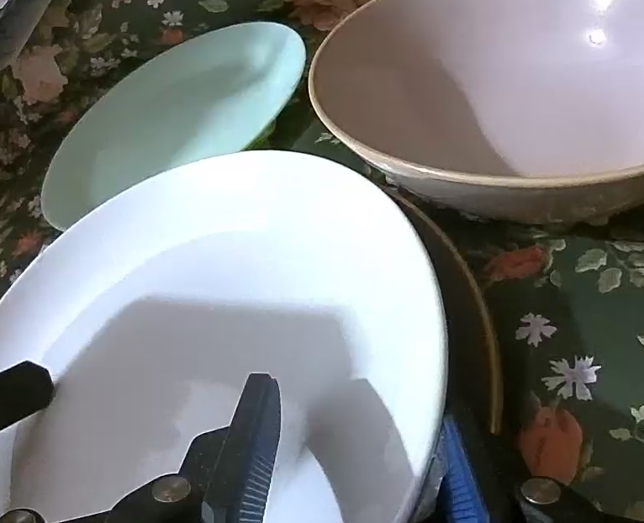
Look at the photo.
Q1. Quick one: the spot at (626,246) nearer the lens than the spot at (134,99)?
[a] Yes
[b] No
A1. a

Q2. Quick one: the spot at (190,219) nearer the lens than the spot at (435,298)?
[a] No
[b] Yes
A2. a

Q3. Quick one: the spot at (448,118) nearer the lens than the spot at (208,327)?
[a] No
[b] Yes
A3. a

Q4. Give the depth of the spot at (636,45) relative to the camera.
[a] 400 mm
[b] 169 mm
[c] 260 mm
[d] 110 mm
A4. b

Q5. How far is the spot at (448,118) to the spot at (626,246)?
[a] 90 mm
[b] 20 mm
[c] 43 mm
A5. a

